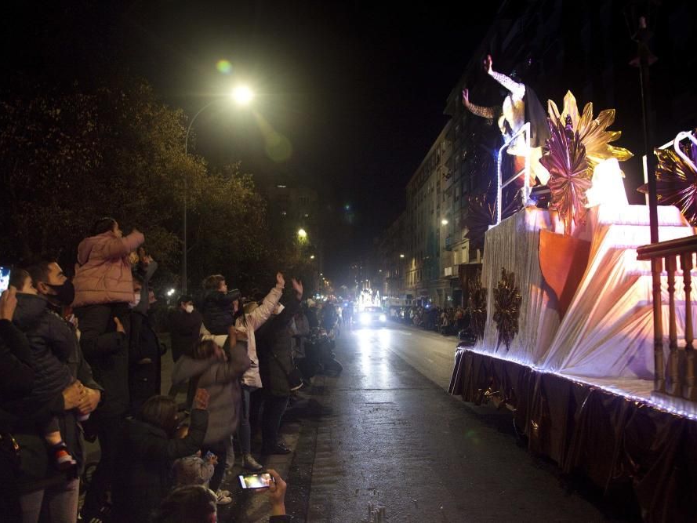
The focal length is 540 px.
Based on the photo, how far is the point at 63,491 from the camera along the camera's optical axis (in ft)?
8.94

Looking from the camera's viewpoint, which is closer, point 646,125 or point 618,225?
point 646,125

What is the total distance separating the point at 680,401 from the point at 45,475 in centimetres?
384

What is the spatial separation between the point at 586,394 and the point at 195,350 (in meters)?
3.24

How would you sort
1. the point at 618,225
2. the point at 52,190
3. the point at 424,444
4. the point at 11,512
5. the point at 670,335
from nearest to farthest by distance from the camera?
the point at 11,512
the point at 670,335
the point at 618,225
the point at 424,444
the point at 52,190

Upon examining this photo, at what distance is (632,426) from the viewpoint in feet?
12.3

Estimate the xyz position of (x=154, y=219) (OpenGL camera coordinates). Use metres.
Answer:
(-5.29, 1.13, -14.63)

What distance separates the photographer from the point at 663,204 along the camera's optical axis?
6736 millimetres

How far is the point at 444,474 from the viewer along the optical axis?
17.7 ft

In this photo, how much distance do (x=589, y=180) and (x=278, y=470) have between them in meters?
4.91

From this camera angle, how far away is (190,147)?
1824cm

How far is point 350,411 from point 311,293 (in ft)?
81.6

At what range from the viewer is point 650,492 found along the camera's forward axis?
350 cm

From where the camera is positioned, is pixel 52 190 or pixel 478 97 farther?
pixel 478 97

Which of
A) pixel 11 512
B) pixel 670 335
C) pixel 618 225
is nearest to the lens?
pixel 11 512

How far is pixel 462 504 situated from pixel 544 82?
30.8 metres

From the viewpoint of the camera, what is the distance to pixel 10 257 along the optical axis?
1182cm

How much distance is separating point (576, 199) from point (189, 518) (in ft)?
18.6

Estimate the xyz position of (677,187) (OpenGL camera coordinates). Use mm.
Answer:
(4058, 919, -6594)

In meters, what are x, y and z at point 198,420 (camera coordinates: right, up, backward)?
(-0.97, -1.03, -3.48)

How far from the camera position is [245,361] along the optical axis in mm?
4373

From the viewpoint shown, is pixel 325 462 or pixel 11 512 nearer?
pixel 11 512

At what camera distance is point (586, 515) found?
171 inches
